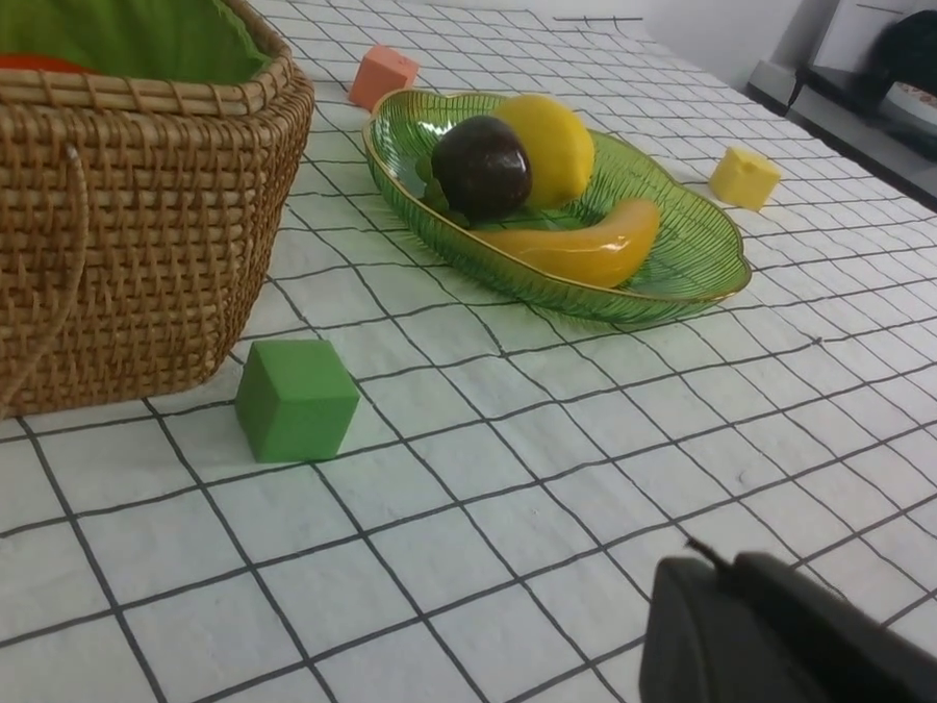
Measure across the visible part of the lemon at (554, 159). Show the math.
Physical size ≈ 7.4 cm
Opposite edges: (529, 94), (570, 201)
Size in pixels = sqrt((570 - 529)^2 + (201 - 94)^2) = 115 px
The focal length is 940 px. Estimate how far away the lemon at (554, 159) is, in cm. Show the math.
Distance from the camera = focal length * physical size / size in pixels = 940 * 7.4 / 115 = 60.5 cm
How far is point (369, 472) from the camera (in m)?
0.39
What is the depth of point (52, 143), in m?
0.28
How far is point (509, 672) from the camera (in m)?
0.33
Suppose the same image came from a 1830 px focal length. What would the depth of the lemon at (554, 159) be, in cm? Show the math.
Distance from the camera = focal length * physical size / size in pixels = 1830 * 7.4 / 115 = 117.8 cm
